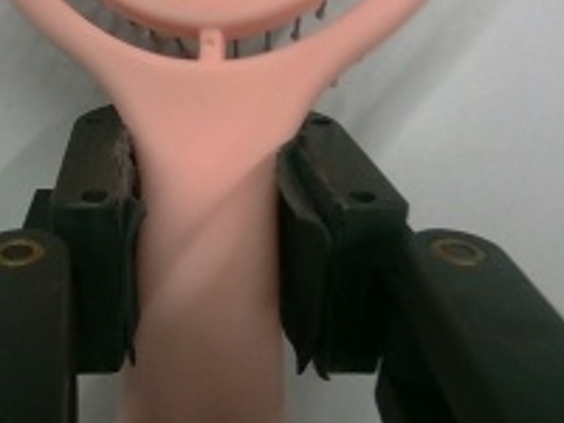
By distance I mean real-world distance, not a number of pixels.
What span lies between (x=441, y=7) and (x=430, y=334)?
0.239 feet

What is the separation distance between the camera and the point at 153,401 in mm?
85

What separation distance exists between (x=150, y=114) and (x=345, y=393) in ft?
0.205

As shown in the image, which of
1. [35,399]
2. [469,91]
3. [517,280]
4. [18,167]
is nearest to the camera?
[35,399]

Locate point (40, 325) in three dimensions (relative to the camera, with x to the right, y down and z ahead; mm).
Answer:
(-24, 12, 59)

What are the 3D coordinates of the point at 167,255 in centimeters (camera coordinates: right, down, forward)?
(-1.6, 0.6, 8.6)

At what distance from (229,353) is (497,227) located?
0.200ft

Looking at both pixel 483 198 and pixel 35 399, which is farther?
pixel 483 198

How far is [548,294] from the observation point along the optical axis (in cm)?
12.5

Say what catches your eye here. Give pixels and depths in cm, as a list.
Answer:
- pink hairbrush (207, 15): 8.4 cm

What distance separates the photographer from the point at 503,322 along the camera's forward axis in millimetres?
69

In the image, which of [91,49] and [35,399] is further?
[91,49]

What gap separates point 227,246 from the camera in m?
0.087

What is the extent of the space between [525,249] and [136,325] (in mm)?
76

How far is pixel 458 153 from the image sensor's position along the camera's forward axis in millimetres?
121

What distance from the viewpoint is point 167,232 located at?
8.6 centimetres

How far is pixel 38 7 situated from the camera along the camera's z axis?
3.16 inches

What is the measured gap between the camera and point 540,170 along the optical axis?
125 millimetres
